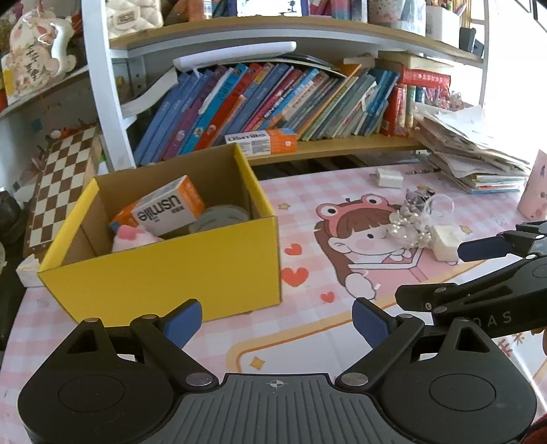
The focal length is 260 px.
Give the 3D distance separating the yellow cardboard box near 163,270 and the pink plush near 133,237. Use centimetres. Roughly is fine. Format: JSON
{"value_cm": 9}
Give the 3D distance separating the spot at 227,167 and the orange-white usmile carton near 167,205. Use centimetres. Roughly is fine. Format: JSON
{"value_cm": 12}
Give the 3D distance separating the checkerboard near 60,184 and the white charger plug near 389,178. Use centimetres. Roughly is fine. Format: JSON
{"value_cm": 64}
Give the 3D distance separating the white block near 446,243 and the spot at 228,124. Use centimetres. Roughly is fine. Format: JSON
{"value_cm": 47}
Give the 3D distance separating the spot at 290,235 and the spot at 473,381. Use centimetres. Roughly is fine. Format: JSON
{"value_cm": 35}
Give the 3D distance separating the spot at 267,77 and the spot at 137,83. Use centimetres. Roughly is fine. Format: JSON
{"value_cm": 37}
